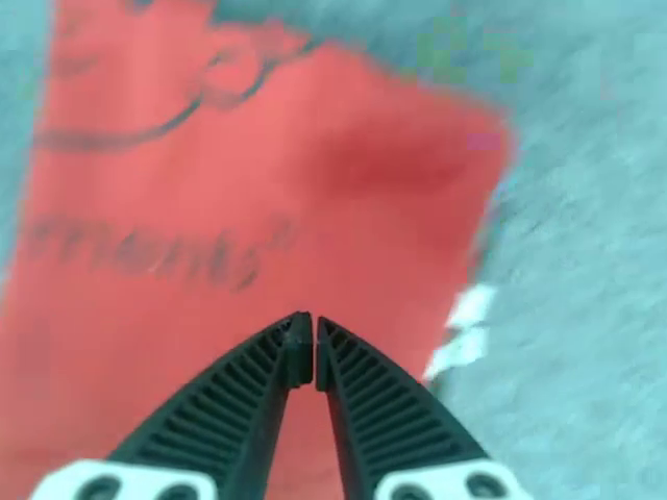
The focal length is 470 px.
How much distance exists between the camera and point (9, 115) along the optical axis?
0.18 meters

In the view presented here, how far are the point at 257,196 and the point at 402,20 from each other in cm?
9.7

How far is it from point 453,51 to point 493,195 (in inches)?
2.59

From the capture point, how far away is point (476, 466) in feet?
0.25

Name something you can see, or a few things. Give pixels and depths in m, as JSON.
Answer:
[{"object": "folded red shirt", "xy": [262, 208], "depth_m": 0.193}]

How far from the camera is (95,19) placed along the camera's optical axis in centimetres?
17.8

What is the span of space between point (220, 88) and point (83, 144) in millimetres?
57

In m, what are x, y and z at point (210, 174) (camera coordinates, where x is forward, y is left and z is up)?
(0.189, 0.054, 0.031)

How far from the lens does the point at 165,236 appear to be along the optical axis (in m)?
0.19

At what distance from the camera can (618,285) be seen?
23.7 cm

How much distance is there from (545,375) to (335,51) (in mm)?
185

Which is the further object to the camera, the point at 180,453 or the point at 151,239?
the point at 151,239

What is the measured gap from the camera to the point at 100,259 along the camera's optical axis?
7.37 inches

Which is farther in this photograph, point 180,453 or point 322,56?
point 322,56

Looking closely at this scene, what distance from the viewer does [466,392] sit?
232mm

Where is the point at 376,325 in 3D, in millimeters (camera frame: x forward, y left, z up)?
(201, -14, -32)

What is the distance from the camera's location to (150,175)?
187mm
